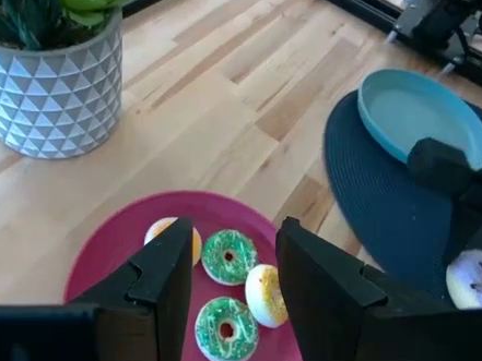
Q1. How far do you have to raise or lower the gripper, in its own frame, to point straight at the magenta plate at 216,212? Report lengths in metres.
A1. down 0.090m

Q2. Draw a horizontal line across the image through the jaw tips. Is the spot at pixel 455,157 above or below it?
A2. above

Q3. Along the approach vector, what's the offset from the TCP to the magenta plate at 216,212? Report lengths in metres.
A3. 0.205m

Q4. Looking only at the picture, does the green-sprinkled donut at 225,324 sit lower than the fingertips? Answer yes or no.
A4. yes

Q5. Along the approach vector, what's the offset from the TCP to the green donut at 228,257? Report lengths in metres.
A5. 0.173m

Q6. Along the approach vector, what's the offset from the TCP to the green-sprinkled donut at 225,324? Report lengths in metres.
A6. 0.126m

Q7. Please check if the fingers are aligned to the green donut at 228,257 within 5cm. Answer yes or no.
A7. no

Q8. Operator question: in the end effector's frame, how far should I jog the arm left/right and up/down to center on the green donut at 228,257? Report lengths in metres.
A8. right 0.008m, then down 0.120m

